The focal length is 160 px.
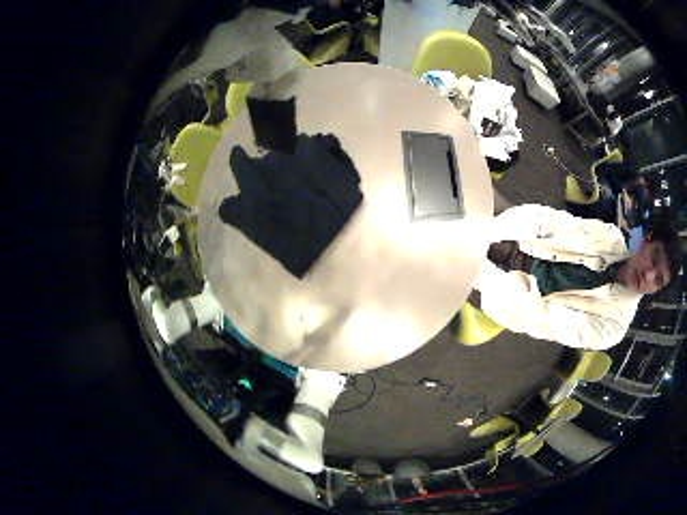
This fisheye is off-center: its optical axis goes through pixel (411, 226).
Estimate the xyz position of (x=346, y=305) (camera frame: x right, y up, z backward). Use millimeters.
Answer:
(-139, -168, -308)

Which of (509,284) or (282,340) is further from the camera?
(509,284)

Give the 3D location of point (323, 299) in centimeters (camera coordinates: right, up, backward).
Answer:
(-19.0, -15.6, -30.0)

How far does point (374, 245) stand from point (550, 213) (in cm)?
65.0

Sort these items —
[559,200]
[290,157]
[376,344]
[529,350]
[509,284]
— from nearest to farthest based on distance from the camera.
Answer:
[290,157] < [376,344] < [509,284] < [529,350] < [559,200]

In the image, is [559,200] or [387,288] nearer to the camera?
[387,288]

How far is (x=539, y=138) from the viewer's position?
4.856ft

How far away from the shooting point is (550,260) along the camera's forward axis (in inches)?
19.41

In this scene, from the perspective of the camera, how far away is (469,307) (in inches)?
26.94

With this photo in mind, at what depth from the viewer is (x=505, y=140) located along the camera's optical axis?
0.613m

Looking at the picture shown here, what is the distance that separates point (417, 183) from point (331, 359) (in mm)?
466

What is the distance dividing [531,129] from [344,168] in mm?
2226

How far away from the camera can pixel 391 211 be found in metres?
0.346

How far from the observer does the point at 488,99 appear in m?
0.502

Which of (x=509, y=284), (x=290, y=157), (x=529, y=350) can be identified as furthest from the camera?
(x=529, y=350)

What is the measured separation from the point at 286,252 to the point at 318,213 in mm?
96

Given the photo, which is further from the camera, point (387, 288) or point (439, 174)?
point (439, 174)

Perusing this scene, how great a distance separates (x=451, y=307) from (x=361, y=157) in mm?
408

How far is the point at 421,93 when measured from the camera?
0.396 meters

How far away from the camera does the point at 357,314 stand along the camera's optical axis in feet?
1.018

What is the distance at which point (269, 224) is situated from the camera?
0.231 m

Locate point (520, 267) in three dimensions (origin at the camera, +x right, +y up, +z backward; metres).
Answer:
(0.439, -0.163, -0.564)

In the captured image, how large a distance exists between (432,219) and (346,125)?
1.041 ft
